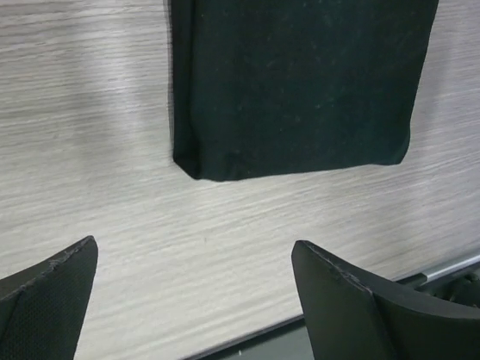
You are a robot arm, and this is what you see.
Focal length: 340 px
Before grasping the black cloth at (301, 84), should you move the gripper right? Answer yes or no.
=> Yes.
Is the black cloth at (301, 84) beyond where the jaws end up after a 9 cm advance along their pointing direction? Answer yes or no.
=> Yes.
